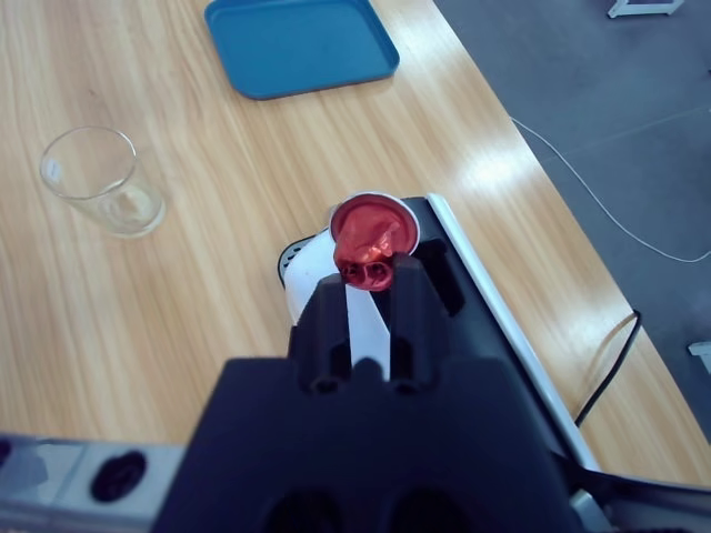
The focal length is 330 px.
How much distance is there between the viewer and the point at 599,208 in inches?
58.98

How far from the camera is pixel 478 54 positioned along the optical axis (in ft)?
5.31

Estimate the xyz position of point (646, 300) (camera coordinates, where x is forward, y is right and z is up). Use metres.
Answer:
(1.402, 1.207, -0.078)

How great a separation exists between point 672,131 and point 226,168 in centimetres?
245.1

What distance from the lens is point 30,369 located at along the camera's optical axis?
0.28 m

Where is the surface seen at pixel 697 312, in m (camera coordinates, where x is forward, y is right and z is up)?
(1.445, 1.494, -0.137)

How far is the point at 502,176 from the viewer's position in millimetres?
451

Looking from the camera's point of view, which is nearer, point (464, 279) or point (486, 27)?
point (464, 279)

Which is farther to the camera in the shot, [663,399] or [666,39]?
[666,39]

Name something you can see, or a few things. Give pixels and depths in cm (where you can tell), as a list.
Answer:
- clear empty glass (98,179)
- teal tray (301,42): 44.4 cm
- red capsule (372,238)

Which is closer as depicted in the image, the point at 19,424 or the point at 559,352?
the point at 19,424

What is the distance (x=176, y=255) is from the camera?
33.6 centimetres

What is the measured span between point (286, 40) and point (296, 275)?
1.415 ft

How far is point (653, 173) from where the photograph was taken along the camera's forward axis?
5.401 ft

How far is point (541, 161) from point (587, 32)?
1.10 meters

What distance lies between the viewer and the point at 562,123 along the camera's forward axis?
1601 mm

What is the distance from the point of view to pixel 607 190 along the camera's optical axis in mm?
1540
